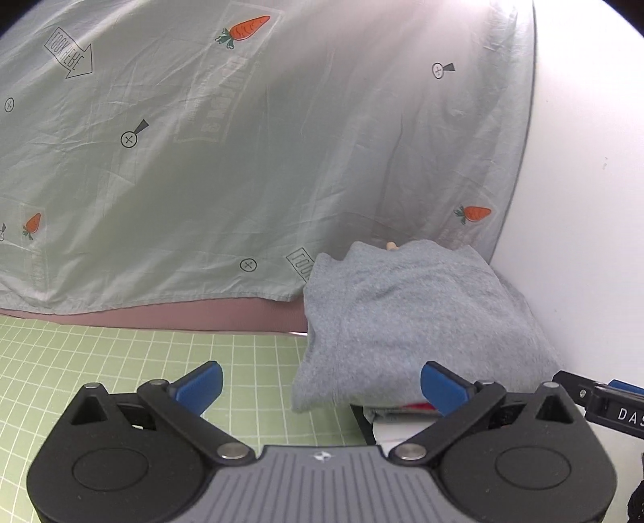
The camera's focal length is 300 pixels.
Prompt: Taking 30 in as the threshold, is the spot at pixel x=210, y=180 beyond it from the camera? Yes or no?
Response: No

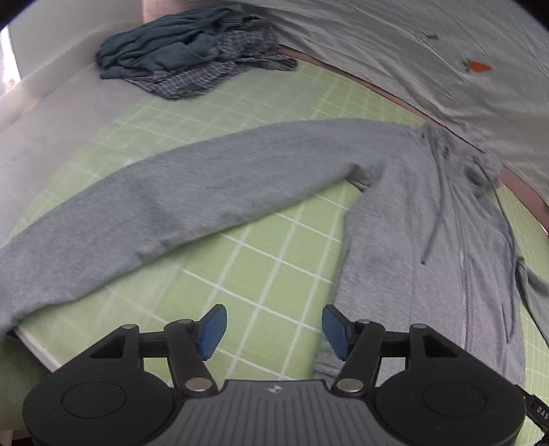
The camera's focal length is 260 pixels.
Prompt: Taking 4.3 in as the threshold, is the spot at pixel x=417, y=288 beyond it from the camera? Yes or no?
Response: Yes

